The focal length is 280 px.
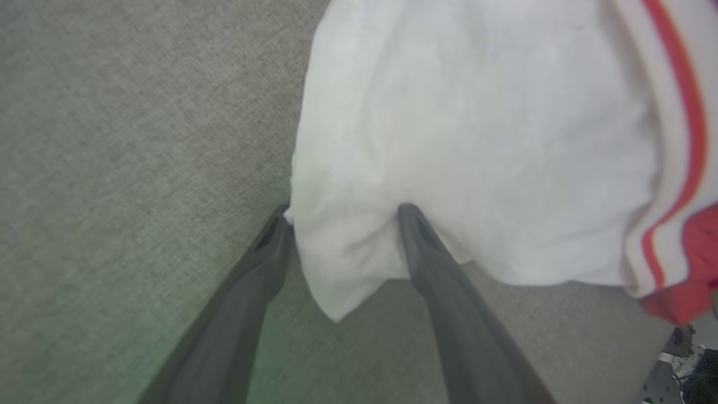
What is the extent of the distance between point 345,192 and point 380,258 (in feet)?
0.09

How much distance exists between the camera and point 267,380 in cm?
8.9

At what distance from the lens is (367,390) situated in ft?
0.32

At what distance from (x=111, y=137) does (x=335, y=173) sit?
2.78 inches

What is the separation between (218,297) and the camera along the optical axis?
6.5 centimetres

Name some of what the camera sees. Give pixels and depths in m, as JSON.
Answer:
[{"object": "white sleeve panel", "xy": [477, 139], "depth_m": 0.108}]

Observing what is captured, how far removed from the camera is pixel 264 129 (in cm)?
9.1

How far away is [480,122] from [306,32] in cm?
7.4

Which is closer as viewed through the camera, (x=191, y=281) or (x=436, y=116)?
(x=191, y=281)

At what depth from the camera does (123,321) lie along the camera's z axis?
8.0 cm

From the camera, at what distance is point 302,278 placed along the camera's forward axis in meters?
0.10

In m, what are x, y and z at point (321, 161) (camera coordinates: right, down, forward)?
(-0.012, -0.011, 0.094)

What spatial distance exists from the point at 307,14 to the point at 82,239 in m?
0.10

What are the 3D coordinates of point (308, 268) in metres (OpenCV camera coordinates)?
(-0.017, 0.026, 0.095)

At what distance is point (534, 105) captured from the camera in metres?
0.12

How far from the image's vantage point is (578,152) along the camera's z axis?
121 millimetres

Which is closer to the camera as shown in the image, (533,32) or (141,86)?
(141,86)
